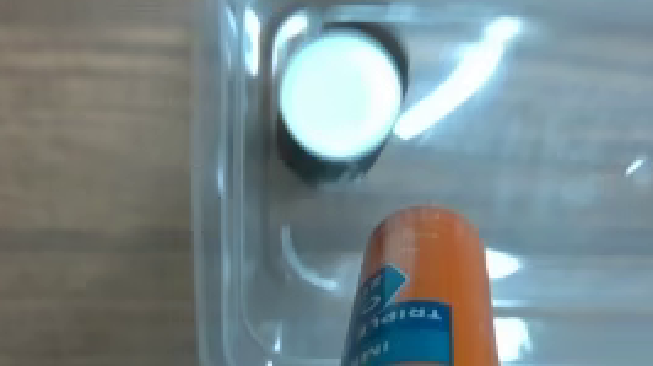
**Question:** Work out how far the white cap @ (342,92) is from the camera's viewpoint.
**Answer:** That's 18.8 centimetres.

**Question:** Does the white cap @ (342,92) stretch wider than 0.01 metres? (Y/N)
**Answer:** Y

